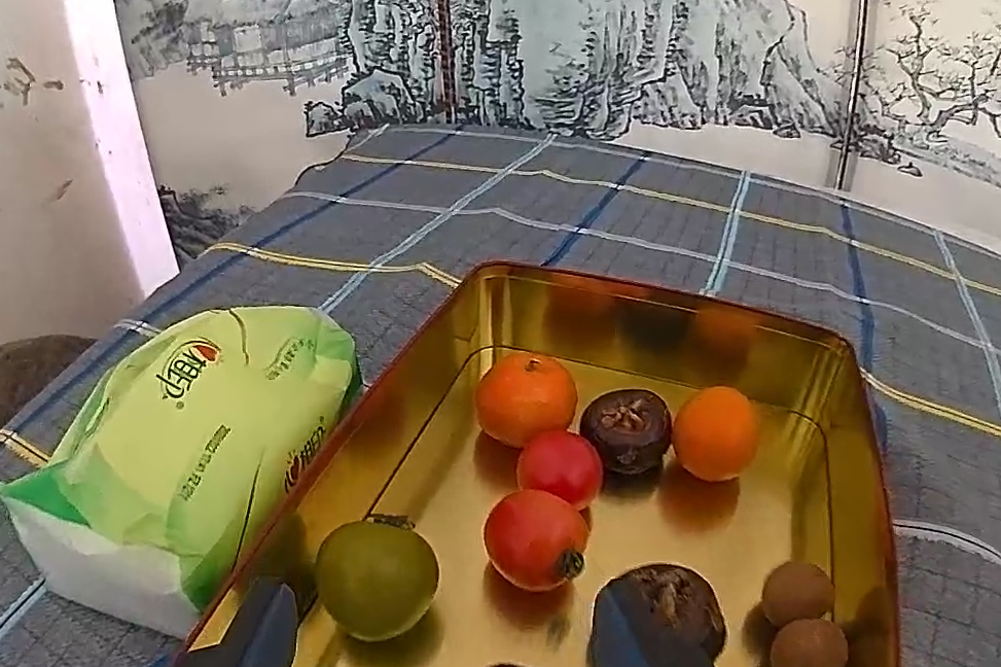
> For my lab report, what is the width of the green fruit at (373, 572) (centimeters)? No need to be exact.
4 cm
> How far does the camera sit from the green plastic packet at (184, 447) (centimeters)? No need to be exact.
19 cm
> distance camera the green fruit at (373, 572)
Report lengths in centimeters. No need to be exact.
18 cm
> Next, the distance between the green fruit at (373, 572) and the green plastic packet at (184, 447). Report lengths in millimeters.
72 mm
